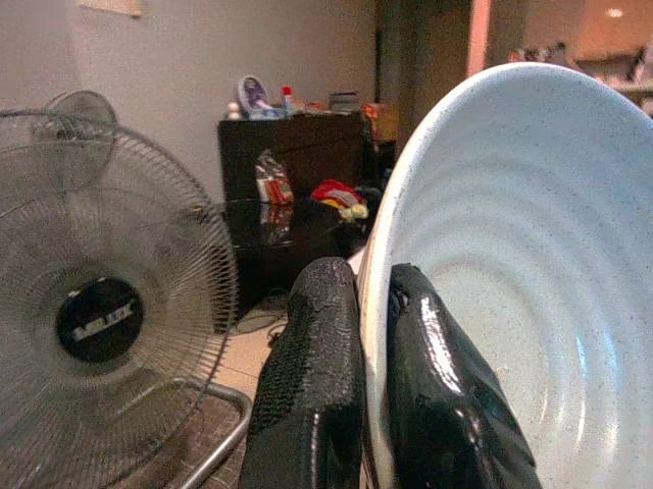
**What is the distance between the camera and pixel [344, 334] (mm)?**
66 mm

**What is the distance between the camera and pixel [151, 359] (mm)?**
529 mm

**What is the distance between the camera and pixel [567, 339] (mm)?**
152 mm

